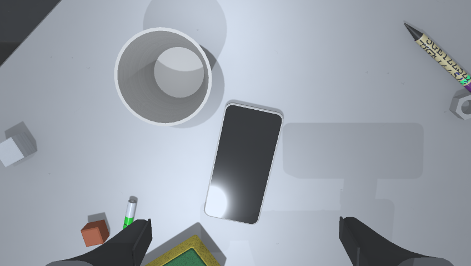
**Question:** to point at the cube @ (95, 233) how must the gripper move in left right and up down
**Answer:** left: 18 centimetres and down: 14 centimetres

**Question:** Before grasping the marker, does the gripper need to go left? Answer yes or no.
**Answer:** no

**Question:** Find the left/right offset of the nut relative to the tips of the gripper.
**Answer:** right: 24 centimetres

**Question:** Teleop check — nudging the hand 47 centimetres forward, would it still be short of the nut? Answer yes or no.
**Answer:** no

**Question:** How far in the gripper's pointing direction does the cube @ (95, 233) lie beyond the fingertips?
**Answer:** about 24 centimetres

